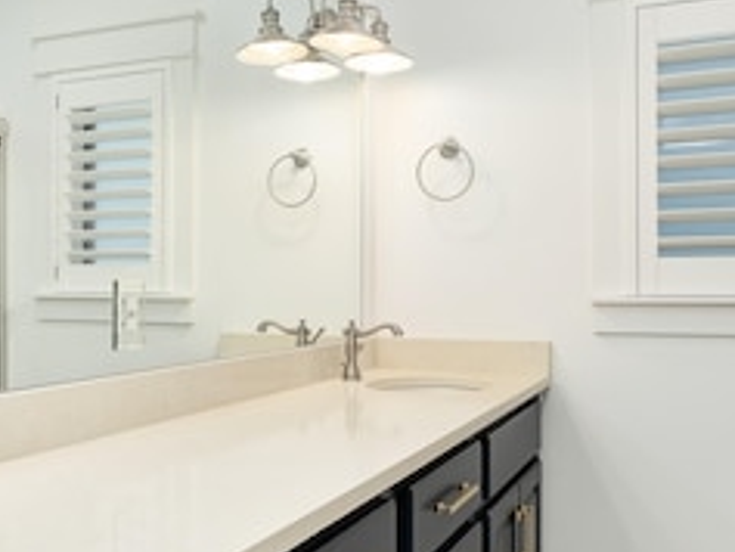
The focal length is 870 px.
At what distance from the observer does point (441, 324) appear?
2.76 metres

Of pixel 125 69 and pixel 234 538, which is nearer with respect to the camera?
pixel 234 538

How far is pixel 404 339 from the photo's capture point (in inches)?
109

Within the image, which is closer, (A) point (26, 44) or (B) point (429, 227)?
(A) point (26, 44)

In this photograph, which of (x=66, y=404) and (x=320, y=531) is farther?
(x=66, y=404)

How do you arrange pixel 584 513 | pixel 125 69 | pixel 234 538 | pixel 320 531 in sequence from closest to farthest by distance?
pixel 234 538, pixel 320 531, pixel 125 69, pixel 584 513

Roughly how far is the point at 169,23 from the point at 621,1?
4.41 feet

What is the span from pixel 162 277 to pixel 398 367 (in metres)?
1.09

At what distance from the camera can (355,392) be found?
237 centimetres

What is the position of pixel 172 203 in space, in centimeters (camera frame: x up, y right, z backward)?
(16, -44, -191)

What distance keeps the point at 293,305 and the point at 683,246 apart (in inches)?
42.8

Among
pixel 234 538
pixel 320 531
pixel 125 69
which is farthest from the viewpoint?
pixel 125 69

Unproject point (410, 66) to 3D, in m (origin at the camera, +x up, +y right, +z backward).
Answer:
(0.62, 0.12, -2.64)

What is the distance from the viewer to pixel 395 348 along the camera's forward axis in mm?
2778

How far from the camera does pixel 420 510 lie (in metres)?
1.45

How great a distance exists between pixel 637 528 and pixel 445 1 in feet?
5.50

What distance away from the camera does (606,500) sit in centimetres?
255

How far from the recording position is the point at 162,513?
3.41 ft

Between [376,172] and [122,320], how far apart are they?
132 cm

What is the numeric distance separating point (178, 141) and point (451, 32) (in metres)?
1.16

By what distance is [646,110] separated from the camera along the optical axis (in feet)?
8.28

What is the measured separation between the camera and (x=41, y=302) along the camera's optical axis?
148cm

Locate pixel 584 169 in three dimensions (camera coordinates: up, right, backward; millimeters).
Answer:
(305, 615, -2604)
